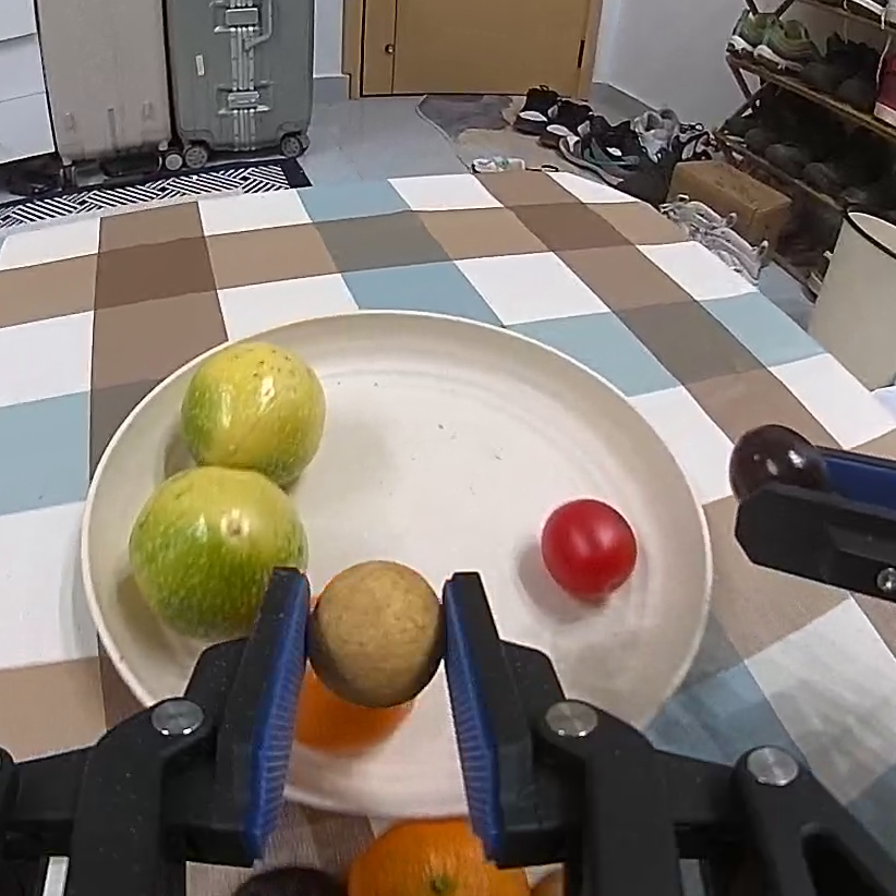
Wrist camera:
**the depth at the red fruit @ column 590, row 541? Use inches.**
8 inches

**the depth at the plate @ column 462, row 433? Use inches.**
10 inches

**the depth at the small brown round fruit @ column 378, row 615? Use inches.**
4 inches

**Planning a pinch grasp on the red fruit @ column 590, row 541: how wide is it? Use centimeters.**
3 centimeters

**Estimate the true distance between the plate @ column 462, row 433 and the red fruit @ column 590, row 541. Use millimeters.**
80 millimeters

